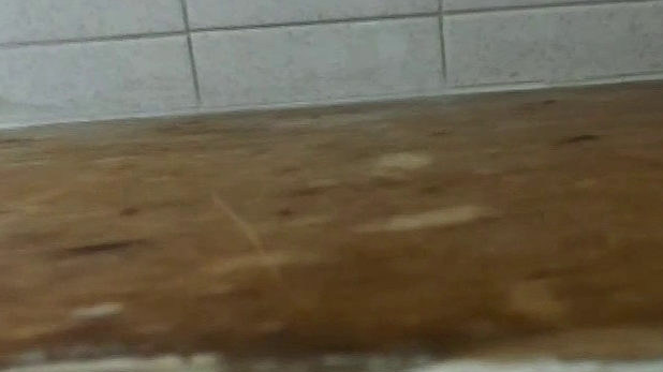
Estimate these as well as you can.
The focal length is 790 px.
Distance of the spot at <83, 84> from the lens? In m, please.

0.360 metres

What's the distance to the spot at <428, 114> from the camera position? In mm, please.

279 millimetres

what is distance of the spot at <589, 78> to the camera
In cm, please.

33.3 centimetres

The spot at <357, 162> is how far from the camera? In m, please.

0.193 metres

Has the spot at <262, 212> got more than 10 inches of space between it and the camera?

no

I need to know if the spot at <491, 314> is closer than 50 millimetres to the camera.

no

